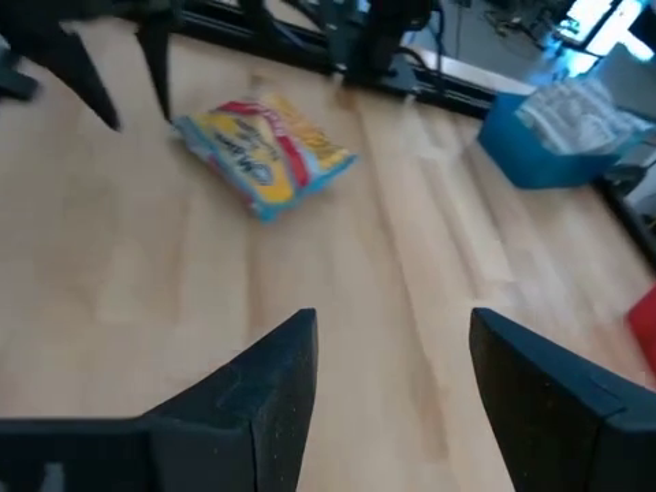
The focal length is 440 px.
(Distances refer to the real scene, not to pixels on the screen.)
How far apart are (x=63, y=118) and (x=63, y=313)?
18.6 cm

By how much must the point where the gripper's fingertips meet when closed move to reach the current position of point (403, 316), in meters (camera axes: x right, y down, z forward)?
(0.046, 0.039, 0.256)

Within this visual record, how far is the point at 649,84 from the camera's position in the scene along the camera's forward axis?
12.081 ft

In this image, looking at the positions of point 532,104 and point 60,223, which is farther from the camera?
point 532,104

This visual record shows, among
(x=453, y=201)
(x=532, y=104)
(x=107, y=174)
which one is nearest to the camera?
(x=107, y=174)

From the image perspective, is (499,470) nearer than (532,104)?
Yes

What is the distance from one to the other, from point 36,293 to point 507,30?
440.9 cm

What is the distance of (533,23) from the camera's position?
12.967 ft

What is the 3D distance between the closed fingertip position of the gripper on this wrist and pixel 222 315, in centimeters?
22.4

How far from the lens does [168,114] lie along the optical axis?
34.5 centimetres

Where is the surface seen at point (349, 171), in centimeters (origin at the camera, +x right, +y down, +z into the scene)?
(2.3, -7.8, 46.4)

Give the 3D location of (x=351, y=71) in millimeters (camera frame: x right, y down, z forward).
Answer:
(31, -221, 562)

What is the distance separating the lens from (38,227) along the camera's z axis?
0.309 meters

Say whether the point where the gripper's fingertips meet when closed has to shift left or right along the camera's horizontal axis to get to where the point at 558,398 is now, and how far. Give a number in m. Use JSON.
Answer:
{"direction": "right", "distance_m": 0.018}

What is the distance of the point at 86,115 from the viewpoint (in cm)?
38.9

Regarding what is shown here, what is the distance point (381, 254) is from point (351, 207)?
2.32 inches

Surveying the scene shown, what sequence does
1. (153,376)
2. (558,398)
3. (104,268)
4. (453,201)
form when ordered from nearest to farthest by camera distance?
(558,398), (153,376), (104,268), (453,201)

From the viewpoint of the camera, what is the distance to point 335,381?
1.008 ft

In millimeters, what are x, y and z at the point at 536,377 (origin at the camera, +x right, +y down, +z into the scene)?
(36, 22, 73)

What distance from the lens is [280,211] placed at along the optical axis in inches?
15.50

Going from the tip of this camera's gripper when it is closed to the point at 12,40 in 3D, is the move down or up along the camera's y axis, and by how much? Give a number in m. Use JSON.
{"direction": "up", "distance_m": 0.143}

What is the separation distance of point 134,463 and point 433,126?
1.984 ft

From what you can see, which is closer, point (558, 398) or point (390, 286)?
point (558, 398)

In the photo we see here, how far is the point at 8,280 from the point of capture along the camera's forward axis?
0.279m

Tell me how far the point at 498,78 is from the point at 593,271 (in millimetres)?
425

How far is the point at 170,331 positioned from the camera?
11.50 inches

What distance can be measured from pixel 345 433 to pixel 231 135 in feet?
0.823
